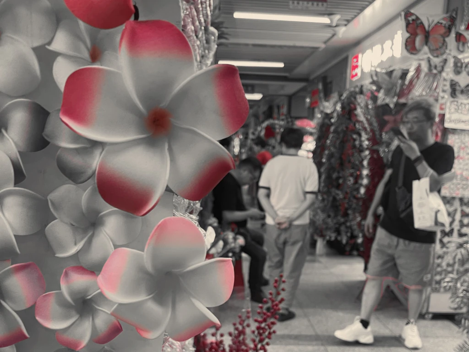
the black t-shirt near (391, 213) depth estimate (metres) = 4.02
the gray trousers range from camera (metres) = 4.41
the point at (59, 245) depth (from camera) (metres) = 1.77
